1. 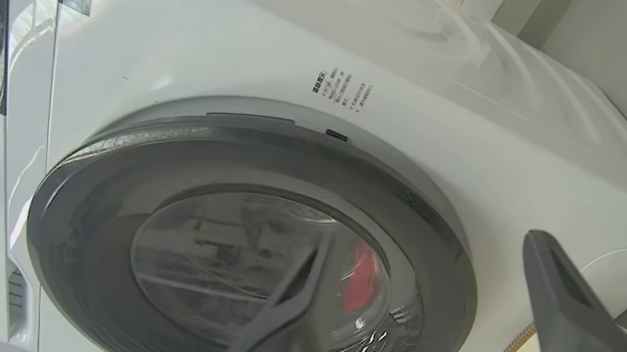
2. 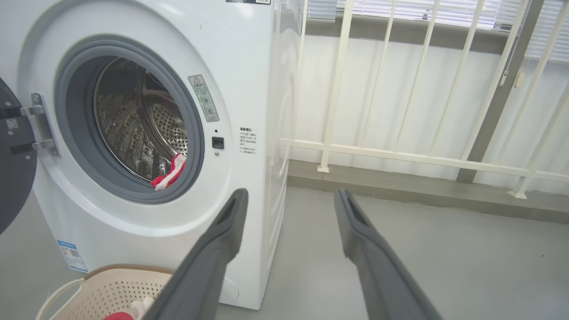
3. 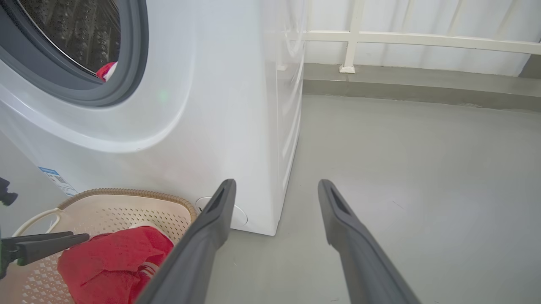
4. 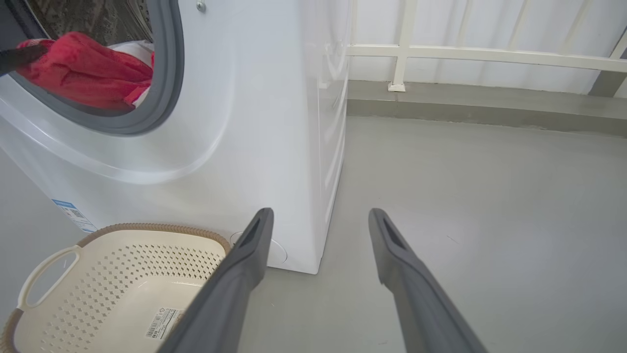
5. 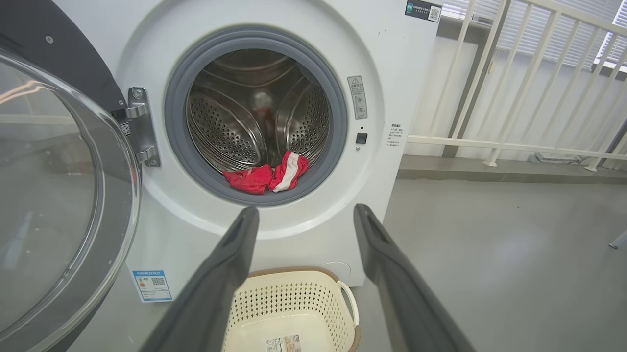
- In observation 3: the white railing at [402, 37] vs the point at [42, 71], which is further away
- the white railing at [402, 37]
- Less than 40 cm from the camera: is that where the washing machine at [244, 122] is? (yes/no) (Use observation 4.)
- yes
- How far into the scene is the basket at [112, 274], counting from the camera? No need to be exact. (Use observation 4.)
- 45 cm
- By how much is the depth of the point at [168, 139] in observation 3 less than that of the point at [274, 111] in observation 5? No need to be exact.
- 47 cm
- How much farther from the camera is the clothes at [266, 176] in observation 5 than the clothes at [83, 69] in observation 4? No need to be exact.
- 28 cm
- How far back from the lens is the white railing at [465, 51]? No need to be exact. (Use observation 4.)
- 93 cm
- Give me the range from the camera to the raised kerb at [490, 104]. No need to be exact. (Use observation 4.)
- 92 cm
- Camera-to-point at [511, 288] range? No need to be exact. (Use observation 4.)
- 46 cm
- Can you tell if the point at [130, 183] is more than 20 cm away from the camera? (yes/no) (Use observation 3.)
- yes
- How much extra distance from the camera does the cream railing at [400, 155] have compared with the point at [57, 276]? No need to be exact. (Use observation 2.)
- 62 cm
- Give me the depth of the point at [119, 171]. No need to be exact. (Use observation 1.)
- 44 cm
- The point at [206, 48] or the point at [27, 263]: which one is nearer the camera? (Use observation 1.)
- the point at [206, 48]
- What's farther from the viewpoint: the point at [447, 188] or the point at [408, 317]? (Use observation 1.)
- the point at [408, 317]
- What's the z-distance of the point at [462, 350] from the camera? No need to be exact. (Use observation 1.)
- 59 cm
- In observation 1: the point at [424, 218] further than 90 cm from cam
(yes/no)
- no
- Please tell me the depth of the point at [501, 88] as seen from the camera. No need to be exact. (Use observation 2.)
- 111 cm
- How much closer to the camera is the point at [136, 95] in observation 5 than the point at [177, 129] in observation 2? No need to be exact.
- 43 cm
